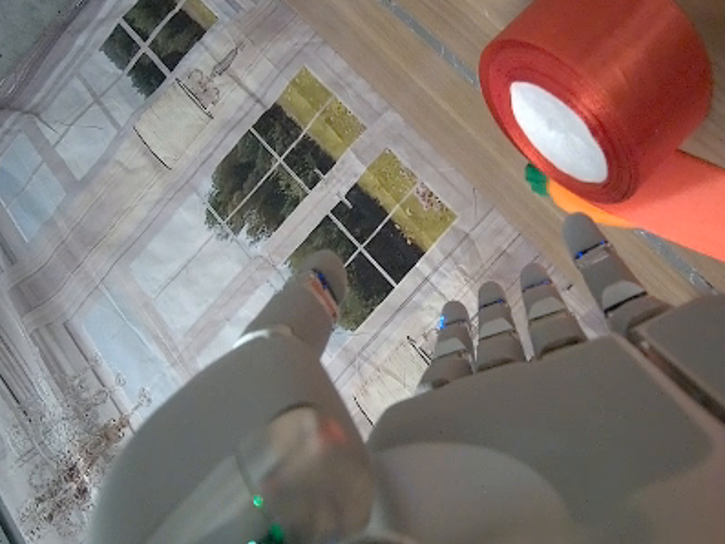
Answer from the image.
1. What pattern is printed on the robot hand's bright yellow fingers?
The fingers are grey and plain, not yellow.
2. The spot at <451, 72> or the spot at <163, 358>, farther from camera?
The spot at <163, 358> is the farther one.
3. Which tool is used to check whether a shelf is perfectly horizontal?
A spirit level
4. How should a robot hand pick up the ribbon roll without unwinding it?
Grip it gently around the outside so the loose end stays pressed against the roll and the layers don't slip.
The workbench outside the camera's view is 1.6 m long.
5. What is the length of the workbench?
1.6 m
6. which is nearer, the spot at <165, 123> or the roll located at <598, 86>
The roll located at <598, 86> is nearer the lens.
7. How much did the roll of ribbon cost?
The photo can't tell us what the ribbon cost.
